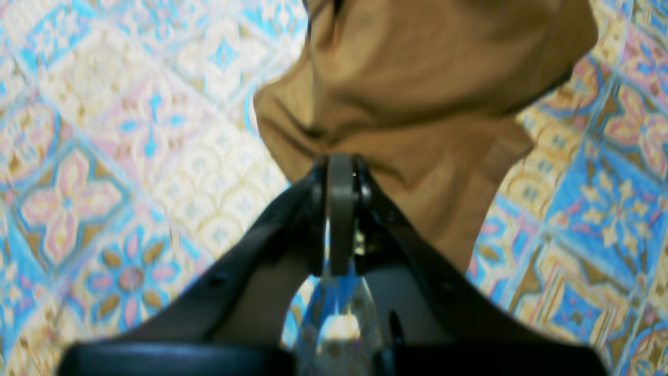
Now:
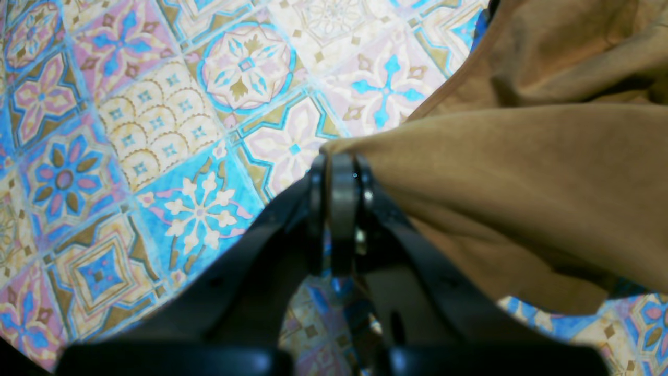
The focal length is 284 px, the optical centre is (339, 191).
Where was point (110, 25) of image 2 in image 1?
out of view
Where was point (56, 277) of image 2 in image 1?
out of view
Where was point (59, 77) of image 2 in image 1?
out of view
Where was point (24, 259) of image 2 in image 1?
out of view
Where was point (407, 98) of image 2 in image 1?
[172, 125]
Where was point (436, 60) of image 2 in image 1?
[193, 87]
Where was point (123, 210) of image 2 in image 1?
out of view
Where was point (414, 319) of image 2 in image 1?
on the gripper
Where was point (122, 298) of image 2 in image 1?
out of view
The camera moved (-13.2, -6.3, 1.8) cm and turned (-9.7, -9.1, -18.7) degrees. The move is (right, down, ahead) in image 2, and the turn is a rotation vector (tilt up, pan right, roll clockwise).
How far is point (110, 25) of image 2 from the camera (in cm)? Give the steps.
In image 1: out of view, so can't triangulate
Depth by eye ~ 26.9 cm
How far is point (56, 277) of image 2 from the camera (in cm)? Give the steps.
In image 1: out of view, so can't triangulate
Depth by eye ~ 22.4 cm
